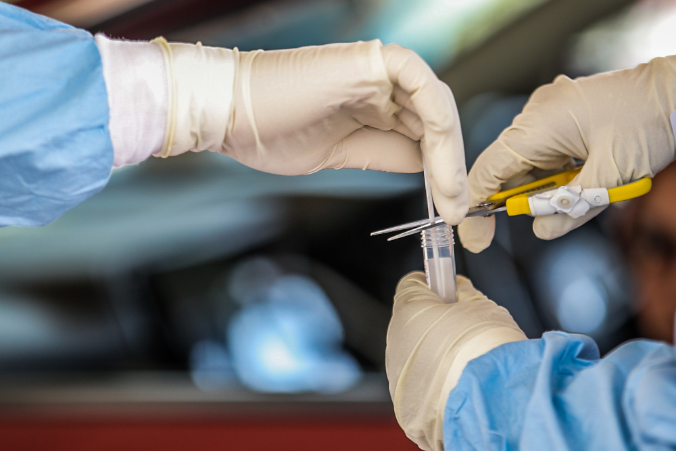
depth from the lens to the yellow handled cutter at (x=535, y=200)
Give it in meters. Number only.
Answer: 0.324
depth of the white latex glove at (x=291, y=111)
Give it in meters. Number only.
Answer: 0.292
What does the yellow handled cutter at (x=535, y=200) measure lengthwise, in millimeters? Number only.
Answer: 161
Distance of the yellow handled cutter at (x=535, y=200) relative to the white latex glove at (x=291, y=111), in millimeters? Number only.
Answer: 142
